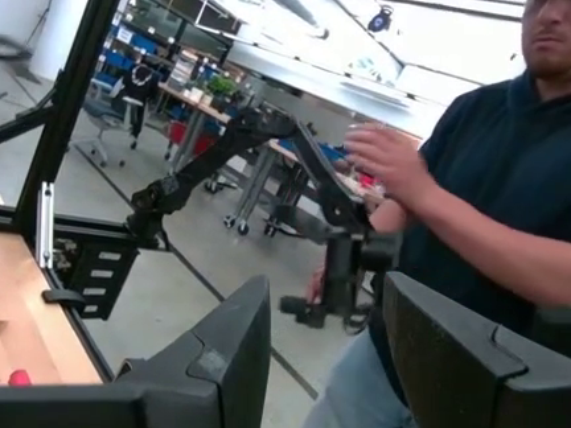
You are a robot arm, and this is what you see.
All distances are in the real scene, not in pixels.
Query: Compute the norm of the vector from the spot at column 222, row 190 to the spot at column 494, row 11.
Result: 3.42 m.
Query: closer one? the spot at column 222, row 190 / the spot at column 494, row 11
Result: The spot at column 494, row 11.
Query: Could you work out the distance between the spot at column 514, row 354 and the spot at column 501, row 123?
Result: 0.69 m.
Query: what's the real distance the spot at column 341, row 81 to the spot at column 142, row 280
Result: 3.88 m.
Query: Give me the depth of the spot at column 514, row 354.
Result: 0.06 m.
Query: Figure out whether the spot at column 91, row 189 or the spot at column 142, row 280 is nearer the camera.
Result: The spot at column 142, row 280.
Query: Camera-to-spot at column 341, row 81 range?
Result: 5.41 m.
